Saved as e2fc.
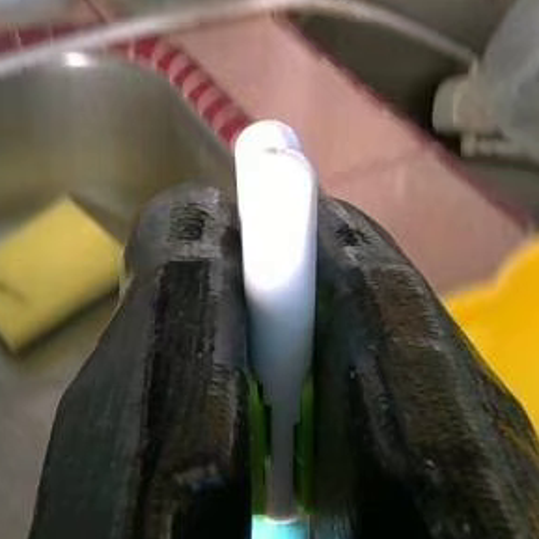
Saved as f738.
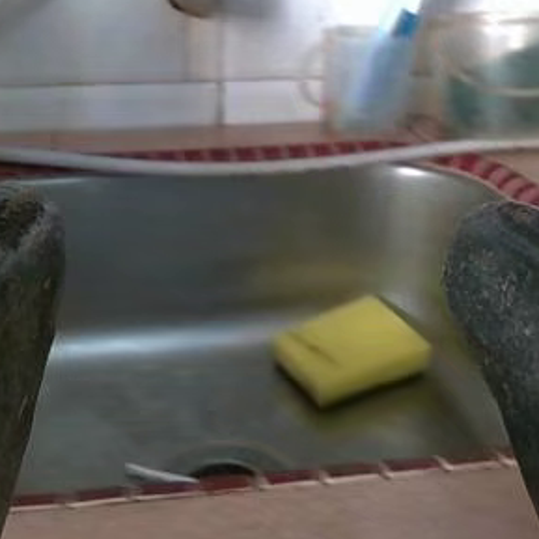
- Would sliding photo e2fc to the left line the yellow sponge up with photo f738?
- no
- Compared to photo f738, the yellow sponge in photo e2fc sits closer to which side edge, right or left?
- left
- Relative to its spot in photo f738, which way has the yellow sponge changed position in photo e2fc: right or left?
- left
